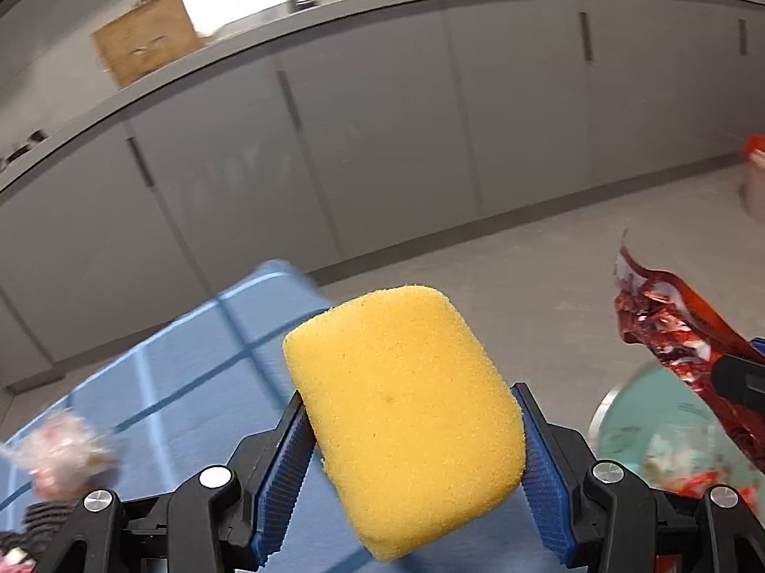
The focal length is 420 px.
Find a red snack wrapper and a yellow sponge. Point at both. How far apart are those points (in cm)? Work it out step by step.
Red snack wrapper: at (662, 314), depth ≈ 15.2 cm
Yellow sponge: at (413, 413), depth ≈ 9.8 cm
Gap in the image plane ≈ 10.7 cm
Depth gap = 15.2 − 9.8 = 5.4 cm
Distance = √(gap in the image plane² + depth gap²) = √(10.7² + 5.4²) = 12.0 cm
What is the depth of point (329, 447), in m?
0.098
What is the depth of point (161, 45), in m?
1.040
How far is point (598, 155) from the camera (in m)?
1.171
